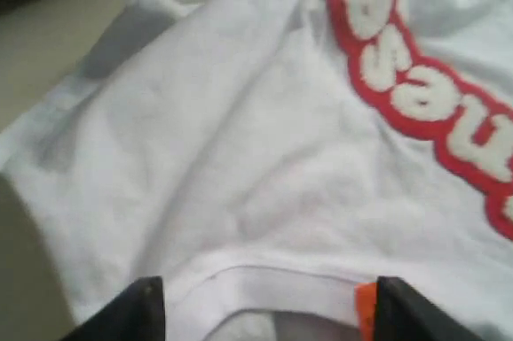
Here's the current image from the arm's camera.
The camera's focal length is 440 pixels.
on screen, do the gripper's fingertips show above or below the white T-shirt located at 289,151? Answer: The gripper's fingertips appear below the white T-shirt located at 289,151 in the 2D image.
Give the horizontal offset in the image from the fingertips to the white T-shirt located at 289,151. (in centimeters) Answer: It's 1.1 cm right.
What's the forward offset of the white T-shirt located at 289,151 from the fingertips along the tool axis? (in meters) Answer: Something like 0.130 m.
